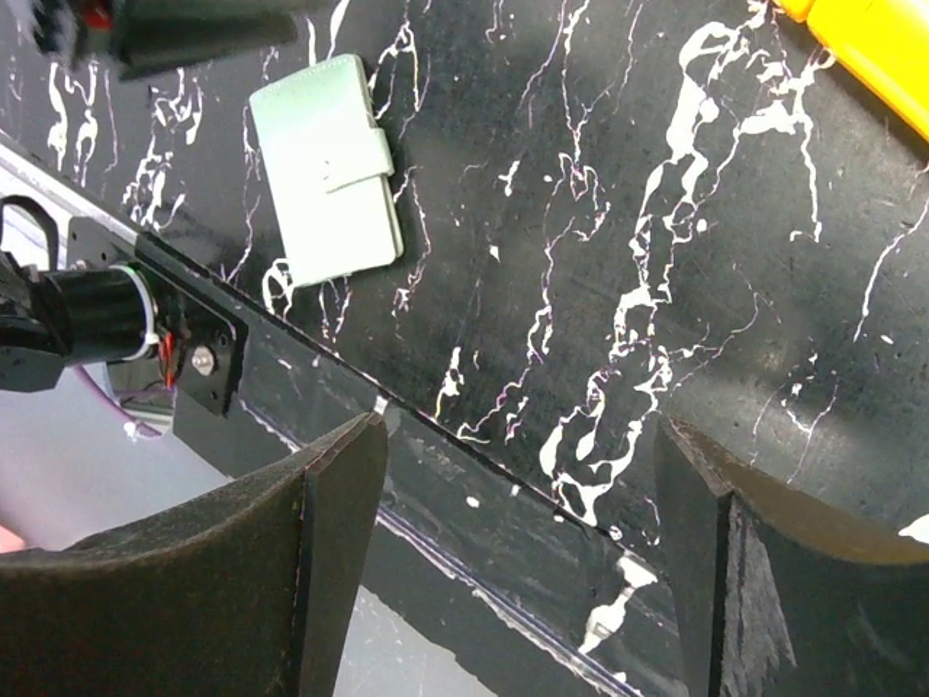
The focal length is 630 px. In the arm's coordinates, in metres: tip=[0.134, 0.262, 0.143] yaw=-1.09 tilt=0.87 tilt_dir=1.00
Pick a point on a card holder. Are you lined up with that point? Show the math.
Card holder: at (327, 156)
Going straight down, the gripper lands at: (686, 356)
Offset right in the image ≈ -0.184 m
Offset up in the image ≈ 0.093 m
Image right, in the arm's axes = (cos(yaw), sin(yaw)) = (cos(-1.09), sin(-1.09)) = (0.462, -0.887)
Image up, in the arm's axes = (-sin(yaw), cos(yaw)) = (0.887, 0.462)
Move = offset right × image right + offset up × image up = -0.184 × (0.462, -0.887) + 0.093 × (0.887, 0.462) = (-0.003, 0.206) m
Goal = tip + move = (0.134, 0.262) + (-0.003, 0.206) = (0.131, 0.468) m
Distance to move = √((-0.003)² + 0.206²) = 0.206 m
Lined up (within 0.02 m)? 0.206 ≥ 0.02, so no
